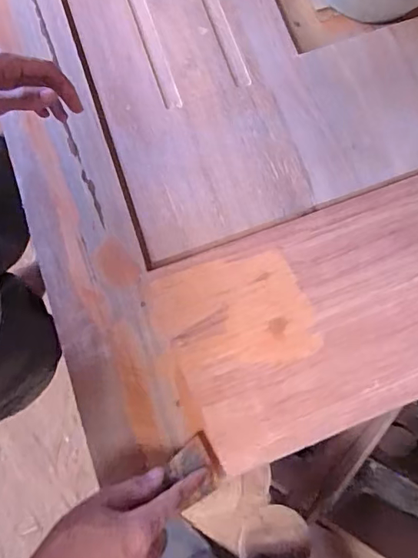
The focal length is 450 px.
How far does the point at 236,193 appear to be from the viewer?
0.523m

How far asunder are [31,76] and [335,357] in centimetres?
42.3

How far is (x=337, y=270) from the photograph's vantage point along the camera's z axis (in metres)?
0.525

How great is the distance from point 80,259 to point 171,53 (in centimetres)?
26.7

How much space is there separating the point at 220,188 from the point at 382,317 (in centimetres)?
22.6

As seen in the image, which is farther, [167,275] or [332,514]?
[332,514]

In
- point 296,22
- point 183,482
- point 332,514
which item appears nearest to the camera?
point 183,482

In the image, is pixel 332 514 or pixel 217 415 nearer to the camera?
pixel 217 415

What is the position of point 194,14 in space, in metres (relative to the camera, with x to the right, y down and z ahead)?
(-0.018, -0.332, 0.503)

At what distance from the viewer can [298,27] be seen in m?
0.556

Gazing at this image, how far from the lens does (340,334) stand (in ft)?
1.732

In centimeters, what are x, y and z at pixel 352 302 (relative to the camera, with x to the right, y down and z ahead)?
(15.6, 1.5, 52.7)

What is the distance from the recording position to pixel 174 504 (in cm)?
47.0

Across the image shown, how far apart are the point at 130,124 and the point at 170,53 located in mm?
103

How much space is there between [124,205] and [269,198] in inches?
6.62

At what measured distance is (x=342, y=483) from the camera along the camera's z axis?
90.0 centimetres

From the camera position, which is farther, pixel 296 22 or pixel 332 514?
pixel 332 514

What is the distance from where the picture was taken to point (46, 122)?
487mm

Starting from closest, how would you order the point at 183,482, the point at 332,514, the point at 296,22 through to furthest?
the point at 183,482 → the point at 296,22 → the point at 332,514

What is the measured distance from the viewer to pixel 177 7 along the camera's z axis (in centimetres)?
50.1

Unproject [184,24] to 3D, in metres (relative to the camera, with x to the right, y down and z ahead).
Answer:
(-0.031, -0.317, 0.501)

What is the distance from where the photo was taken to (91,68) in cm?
50.0

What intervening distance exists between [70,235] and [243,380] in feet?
0.790
